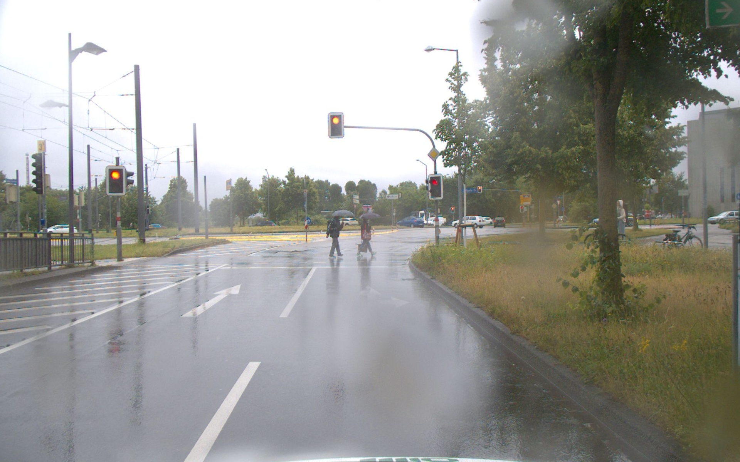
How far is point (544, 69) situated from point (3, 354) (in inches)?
321

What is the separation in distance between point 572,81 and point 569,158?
2264 cm

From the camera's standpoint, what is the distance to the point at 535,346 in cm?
714

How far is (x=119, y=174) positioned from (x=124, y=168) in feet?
0.92

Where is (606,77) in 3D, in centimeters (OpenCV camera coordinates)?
(299, -185, 806)

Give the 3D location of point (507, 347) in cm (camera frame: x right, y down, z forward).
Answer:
(167, 145, 788)

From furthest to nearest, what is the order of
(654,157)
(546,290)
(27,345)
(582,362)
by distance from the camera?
1. (654,157)
2. (546,290)
3. (27,345)
4. (582,362)

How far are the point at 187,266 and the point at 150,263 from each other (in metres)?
2.35

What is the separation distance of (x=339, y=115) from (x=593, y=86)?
17715 mm

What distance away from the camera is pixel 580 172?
37.2 m

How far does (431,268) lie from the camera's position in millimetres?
16322

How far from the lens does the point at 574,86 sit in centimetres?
972

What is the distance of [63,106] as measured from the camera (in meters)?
21.4

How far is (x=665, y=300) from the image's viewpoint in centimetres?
795

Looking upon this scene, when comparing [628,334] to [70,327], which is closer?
[628,334]

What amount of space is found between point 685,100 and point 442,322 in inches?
702

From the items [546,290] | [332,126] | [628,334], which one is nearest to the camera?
[628,334]

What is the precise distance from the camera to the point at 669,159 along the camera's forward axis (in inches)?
1566

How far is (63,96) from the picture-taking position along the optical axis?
2144 centimetres

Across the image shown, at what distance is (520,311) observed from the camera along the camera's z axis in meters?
8.93

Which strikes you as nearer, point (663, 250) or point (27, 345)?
point (27, 345)

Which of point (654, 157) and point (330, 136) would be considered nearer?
point (330, 136)

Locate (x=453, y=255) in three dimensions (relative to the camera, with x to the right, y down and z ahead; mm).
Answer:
(1987, 688, 15985)
